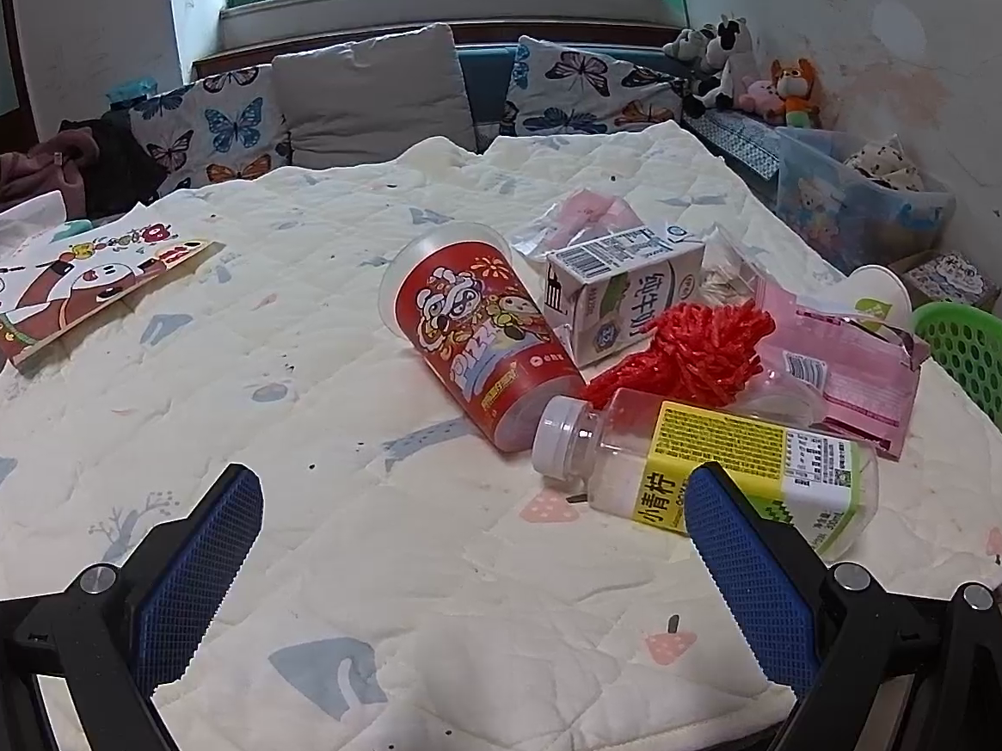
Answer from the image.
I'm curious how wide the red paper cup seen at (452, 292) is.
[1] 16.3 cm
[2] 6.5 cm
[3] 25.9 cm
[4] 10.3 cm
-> 2
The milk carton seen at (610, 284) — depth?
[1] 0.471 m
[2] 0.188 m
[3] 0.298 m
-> 3
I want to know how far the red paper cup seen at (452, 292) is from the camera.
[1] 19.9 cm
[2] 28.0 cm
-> 2
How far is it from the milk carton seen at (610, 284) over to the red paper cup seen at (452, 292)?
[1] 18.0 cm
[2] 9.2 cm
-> 2
